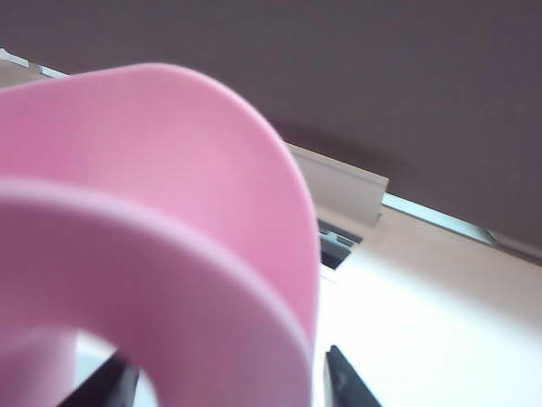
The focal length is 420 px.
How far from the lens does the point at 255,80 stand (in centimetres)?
49.4

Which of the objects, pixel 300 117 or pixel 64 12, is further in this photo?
pixel 64 12

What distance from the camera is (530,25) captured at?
0.331 metres

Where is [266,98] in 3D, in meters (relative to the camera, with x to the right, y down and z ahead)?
(-0.005, -0.125, 0.498)

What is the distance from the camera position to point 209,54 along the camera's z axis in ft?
1.684

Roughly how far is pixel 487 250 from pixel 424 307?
13.3 centimetres

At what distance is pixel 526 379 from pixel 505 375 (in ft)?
0.050

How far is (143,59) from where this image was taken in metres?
0.578

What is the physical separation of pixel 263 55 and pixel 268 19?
38mm

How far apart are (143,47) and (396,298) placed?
45.2 cm

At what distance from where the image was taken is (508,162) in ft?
1.280

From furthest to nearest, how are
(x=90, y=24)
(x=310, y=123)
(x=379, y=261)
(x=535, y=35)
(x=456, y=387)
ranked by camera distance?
(x=90, y=24) > (x=310, y=123) > (x=379, y=261) > (x=535, y=35) > (x=456, y=387)

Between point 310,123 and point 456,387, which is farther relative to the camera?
point 310,123

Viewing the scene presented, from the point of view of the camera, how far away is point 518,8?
33.0 centimetres

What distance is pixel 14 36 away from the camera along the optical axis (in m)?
0.713

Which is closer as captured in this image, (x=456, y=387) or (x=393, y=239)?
(x=456, y=387)

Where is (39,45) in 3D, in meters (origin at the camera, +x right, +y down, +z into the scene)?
(-0.378, -0.257, 0.690)

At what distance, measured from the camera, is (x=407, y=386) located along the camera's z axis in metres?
0.287

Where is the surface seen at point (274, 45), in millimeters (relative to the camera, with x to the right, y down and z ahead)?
(4, -173, 459)

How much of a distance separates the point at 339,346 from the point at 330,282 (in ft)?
0.229

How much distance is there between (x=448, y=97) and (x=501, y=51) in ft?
0.183

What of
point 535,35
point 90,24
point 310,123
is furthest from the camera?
point 90,24

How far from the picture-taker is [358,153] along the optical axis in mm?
468
